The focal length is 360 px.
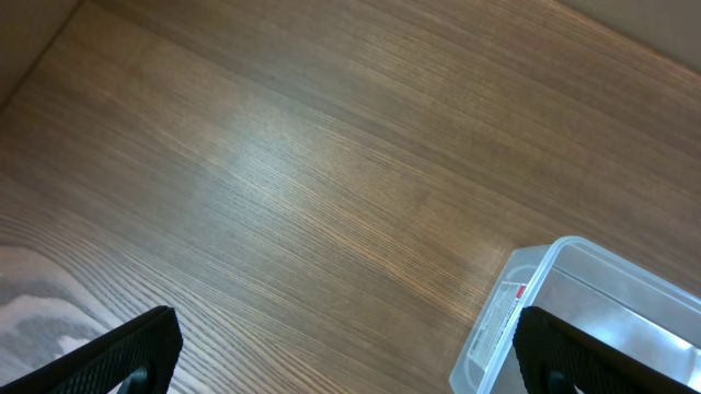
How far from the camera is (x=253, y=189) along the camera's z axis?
0.393 m

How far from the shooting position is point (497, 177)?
0.395 metres

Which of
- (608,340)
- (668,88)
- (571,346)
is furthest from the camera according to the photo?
(668,88)

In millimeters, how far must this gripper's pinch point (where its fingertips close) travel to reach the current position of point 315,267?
291

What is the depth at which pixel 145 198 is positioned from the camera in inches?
15.44

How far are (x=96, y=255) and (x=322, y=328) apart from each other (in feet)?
0.847

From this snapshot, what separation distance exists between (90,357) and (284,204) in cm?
32.8

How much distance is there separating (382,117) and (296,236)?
6.51 inches

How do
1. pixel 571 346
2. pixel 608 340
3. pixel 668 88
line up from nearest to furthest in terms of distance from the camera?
1. pixel 571 346
2. pixel 608 340
3. pixel 668 88

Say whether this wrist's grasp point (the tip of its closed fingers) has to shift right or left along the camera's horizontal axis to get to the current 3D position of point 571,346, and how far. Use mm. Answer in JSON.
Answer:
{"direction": "right", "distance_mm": 46}

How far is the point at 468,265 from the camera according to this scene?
381 millimetres

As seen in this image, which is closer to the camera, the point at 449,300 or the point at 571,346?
the point at 571,346

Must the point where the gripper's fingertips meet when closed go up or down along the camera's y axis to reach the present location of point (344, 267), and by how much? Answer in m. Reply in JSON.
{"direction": "down", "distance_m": 0.041}

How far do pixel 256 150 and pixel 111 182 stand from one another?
0.167 metres

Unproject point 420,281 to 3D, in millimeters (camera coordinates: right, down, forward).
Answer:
(73, 89, 379)

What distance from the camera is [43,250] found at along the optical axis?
1.261 feet

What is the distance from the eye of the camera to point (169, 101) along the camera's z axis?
408mm

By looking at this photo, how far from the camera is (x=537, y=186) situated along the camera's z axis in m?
0.393

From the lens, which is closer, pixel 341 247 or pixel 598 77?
pixel 341 247

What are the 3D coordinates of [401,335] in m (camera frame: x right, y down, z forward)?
(0.053, 0.144, 0.371)

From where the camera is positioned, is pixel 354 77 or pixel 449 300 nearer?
pixel 449 300

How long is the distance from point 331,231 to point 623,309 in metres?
0.322

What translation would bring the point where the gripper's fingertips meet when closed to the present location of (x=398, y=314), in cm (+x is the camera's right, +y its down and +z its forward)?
(5.1, 8.9, 27.9)

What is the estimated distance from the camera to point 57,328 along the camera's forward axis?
14.68 inches

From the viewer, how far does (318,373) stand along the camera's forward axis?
0.366 m

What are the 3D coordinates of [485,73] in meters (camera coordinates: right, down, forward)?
(0.157, -0.145, 0.412)

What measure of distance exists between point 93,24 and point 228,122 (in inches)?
8.26
